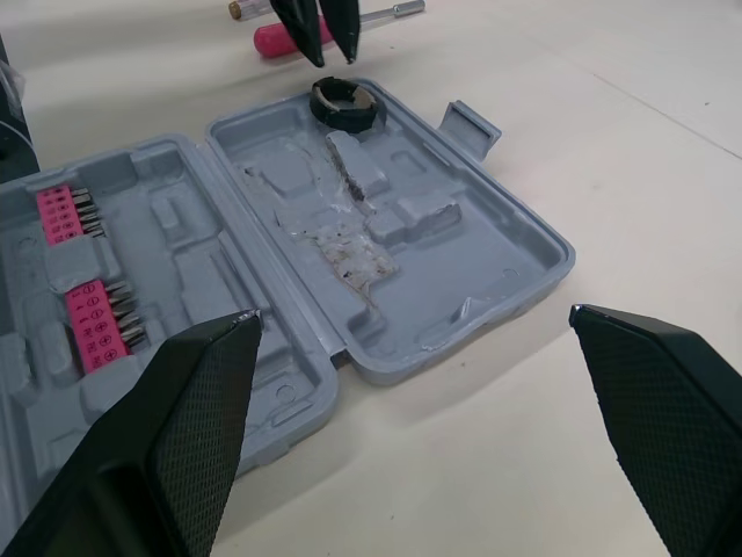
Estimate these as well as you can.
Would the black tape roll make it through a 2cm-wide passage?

Nope

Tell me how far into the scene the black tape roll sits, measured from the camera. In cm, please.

The black tape roll appears at a camera distance of 28.4cm.

